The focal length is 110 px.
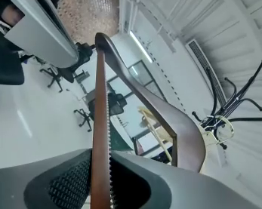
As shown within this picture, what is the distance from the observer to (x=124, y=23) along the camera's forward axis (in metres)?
5.61

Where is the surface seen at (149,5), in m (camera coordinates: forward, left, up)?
(3.143, -0.825, 3.274)

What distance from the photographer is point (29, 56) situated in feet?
3.54

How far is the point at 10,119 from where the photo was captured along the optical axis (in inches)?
49.80

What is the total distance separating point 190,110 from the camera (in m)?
6.42

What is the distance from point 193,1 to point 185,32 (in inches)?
44.20

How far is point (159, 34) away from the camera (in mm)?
4003

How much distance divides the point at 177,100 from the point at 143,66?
9.823 ft

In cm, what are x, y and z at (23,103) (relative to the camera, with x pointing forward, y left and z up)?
(172.5, 216.2, -4.5)

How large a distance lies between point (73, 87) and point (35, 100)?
319.3 centimetres

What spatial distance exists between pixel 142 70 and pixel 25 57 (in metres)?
6.81

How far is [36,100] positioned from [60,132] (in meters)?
1.02

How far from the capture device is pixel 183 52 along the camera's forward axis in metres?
3.32

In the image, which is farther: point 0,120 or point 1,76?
point 0,120

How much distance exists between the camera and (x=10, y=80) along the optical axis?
31.24 inches

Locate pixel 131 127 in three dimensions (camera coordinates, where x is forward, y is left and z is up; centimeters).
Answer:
(758.0, -2.3, -151.5)

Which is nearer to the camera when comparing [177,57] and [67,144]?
[67,144]

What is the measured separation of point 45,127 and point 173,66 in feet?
18.43

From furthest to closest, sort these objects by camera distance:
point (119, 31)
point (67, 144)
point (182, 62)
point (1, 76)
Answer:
point (119, 31)
point (182, 62)
point (67, 144)
point (1, 76)

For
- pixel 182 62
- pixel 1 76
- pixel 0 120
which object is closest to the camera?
pixel 1 76

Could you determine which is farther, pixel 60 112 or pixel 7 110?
pixel 60 112

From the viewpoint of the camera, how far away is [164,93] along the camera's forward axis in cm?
753.0

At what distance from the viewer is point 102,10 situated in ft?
12.23
